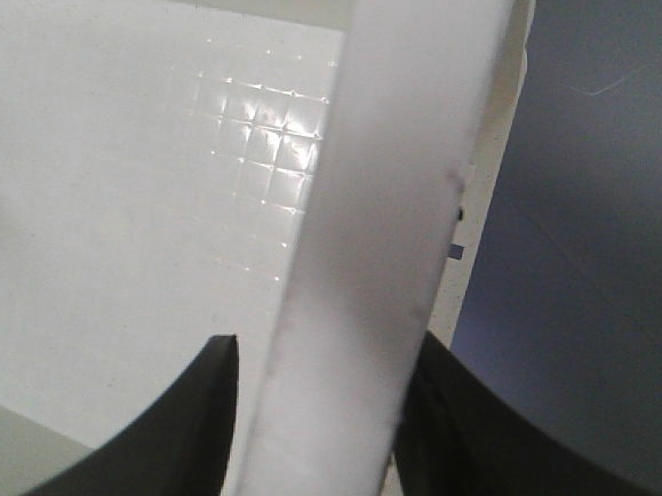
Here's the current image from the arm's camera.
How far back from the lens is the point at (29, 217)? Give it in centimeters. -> About 34.1 cm.
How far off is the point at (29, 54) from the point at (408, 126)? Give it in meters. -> Around 0.328 m, point to point.
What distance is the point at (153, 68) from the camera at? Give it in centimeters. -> Roughly 30.7 cm.
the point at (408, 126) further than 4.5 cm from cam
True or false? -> true
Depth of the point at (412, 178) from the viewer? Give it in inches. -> Depth: 3.2 in.
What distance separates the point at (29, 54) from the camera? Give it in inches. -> 13.0 in from the camera.
